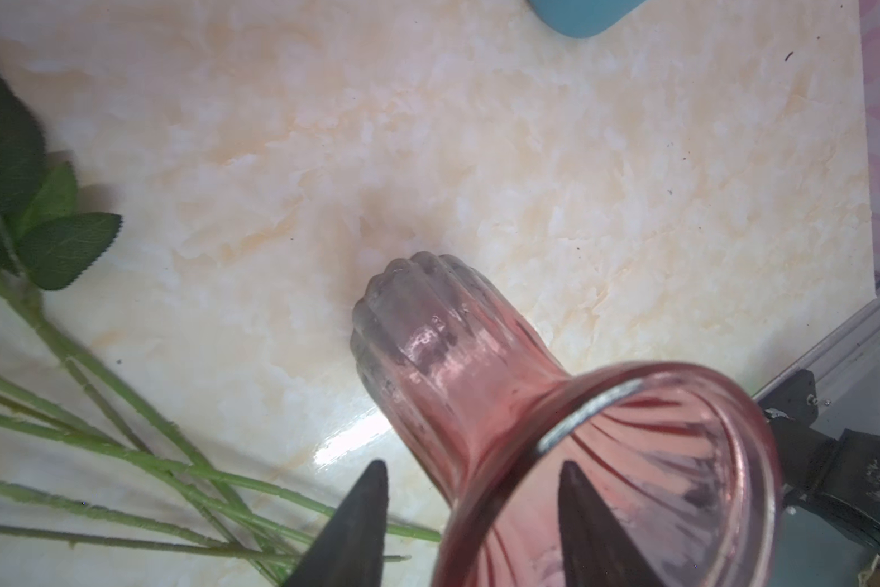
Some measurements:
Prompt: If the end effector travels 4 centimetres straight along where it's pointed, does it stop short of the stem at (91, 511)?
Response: yes

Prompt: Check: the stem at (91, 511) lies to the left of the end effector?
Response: yes

